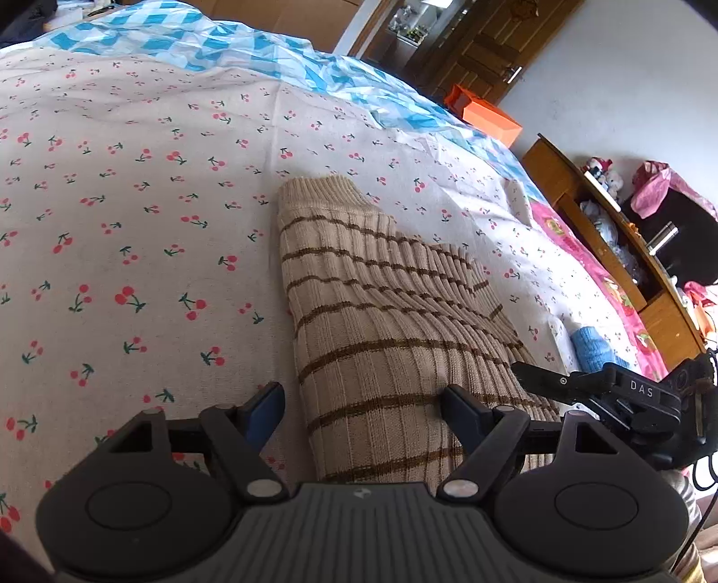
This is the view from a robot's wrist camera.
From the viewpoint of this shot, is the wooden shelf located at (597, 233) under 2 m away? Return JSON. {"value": true}
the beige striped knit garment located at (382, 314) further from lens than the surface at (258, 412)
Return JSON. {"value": true}
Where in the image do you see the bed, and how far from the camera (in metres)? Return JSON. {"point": [135, 202], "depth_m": 0.179}
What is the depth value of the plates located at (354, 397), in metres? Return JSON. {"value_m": null}
